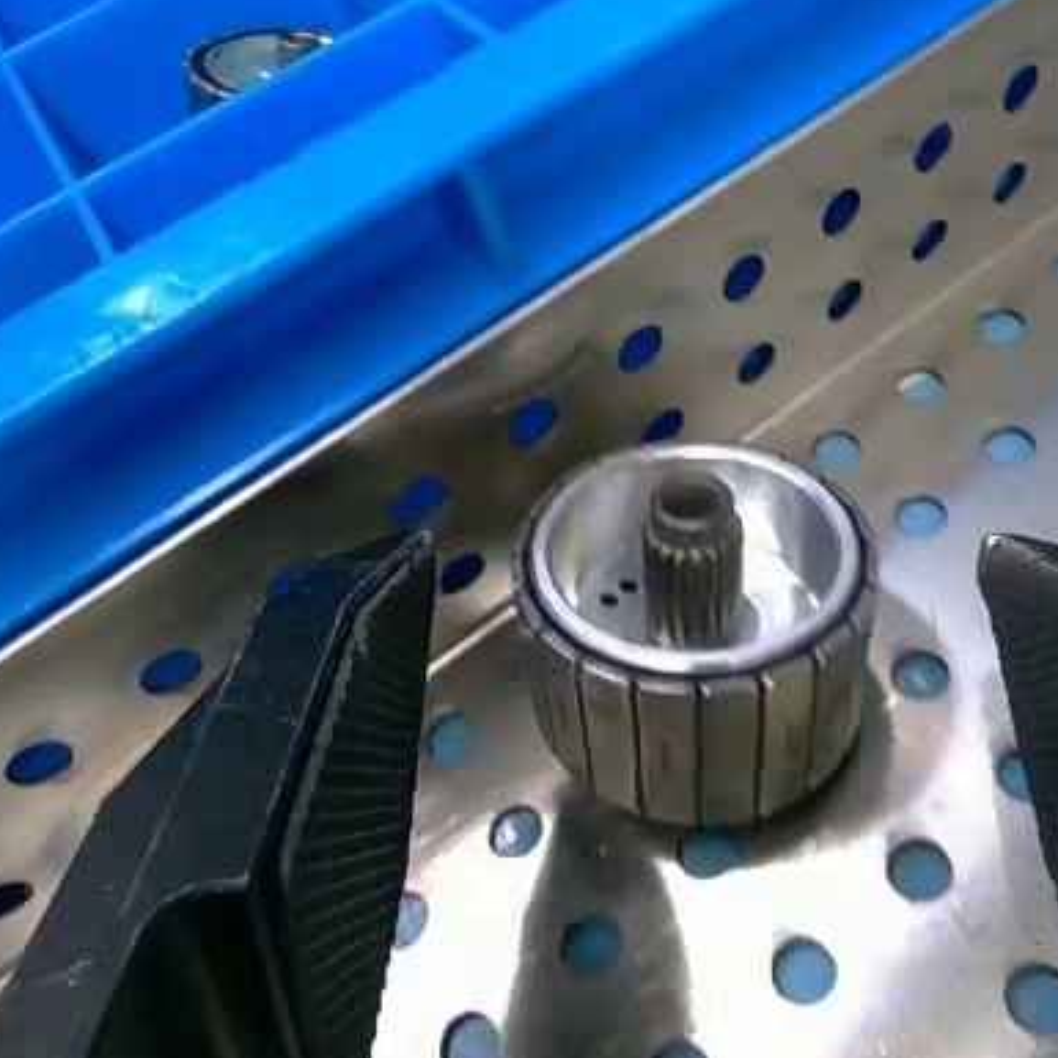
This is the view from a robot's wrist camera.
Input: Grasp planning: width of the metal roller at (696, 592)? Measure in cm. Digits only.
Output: 3.1
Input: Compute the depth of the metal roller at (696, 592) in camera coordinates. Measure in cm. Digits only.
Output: 9.8
